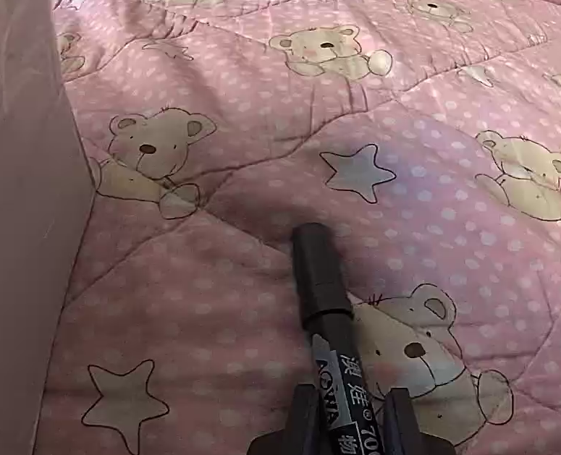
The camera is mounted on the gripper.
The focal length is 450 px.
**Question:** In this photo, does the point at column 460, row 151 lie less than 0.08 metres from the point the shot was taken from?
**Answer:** No

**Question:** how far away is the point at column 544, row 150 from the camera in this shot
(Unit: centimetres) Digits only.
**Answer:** 20

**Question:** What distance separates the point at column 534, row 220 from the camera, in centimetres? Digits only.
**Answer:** 17

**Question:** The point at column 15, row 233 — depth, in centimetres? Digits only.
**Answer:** 10

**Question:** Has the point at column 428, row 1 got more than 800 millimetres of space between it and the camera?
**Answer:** No

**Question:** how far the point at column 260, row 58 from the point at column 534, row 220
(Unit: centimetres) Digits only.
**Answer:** 16

